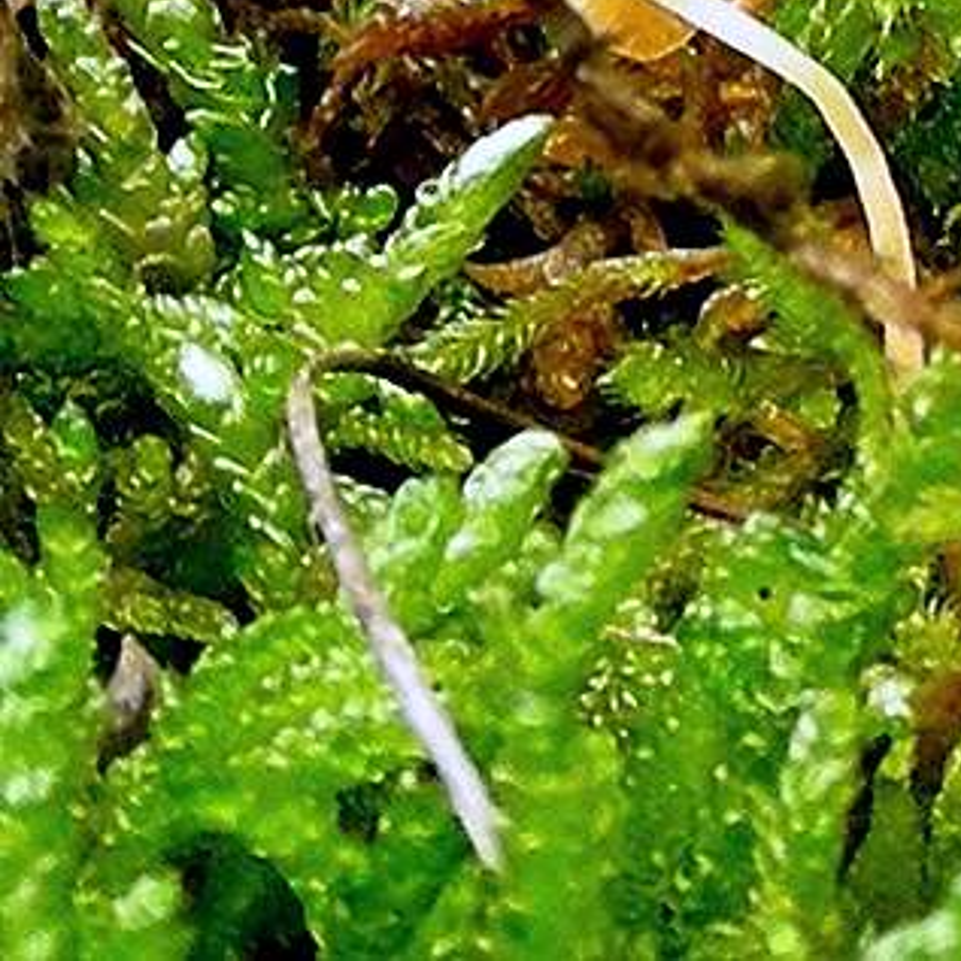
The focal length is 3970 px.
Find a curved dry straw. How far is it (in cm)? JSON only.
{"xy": [386, 626], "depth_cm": 12.4}
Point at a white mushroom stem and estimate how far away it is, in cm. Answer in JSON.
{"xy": [826, 107], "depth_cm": 15.0}
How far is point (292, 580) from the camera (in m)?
0.14
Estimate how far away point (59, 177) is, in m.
0.15
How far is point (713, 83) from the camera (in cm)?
15.9
